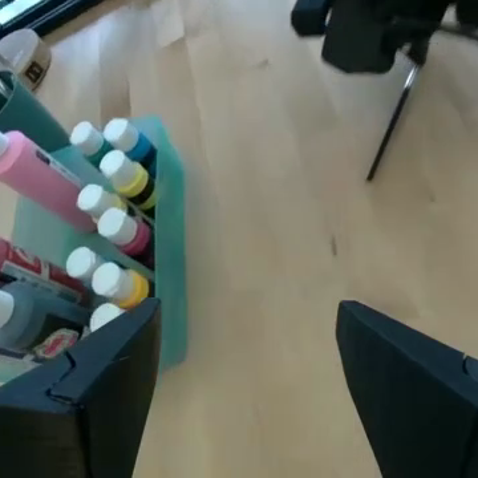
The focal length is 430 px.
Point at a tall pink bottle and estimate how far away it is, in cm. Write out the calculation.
Position in the image: (23, 166)
Opposite edges: (24, 194), (49, 157)
Apparent size = √((49 − 24)² + (194 − 157)²) = 45 px
Physical size ≈ 4.4 cm
Distance = focal length × physical size ÷ apparent size = 430 × 4.4 ÷ 45 = 42.0 cm
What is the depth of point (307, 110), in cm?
44.9
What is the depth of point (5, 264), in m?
0.371
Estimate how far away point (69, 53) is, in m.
0.693
